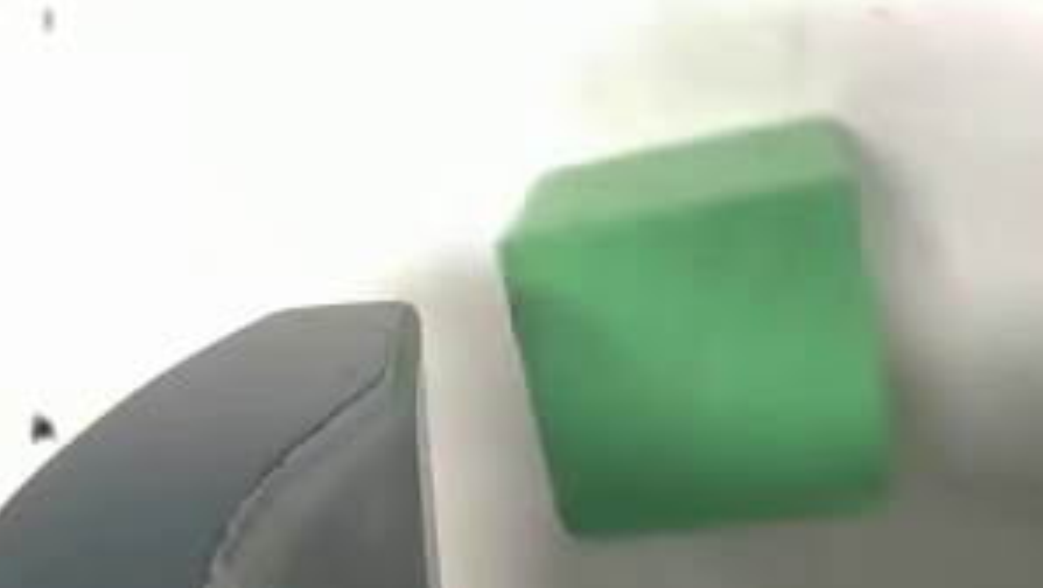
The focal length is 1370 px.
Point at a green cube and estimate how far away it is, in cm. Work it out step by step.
Position in the image: (705, 323)
Edges: (518, 352), (883, 309)
Size in the image = √((883 - 518)² + (352 - 309)²) = 368 px
Actual size ≈ 4.1 cm
Distance = focal length × actual size / size in the image = 1370 × 4.1 / 368 = 15.3 cm
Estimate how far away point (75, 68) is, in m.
0.202
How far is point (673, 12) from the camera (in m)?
0.180
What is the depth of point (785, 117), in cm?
18.2
